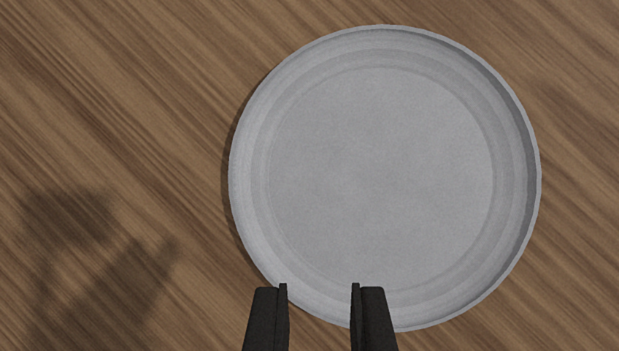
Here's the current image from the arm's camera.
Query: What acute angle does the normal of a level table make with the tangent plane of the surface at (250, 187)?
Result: Around 67°.
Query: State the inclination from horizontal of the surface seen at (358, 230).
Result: Around 0°.
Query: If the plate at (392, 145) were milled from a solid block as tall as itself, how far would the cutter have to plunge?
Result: Around 1.4 centimetres.
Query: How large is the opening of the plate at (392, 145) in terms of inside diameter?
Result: Around 21.0 centimetres.
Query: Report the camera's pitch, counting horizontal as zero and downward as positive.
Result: Around 77°.
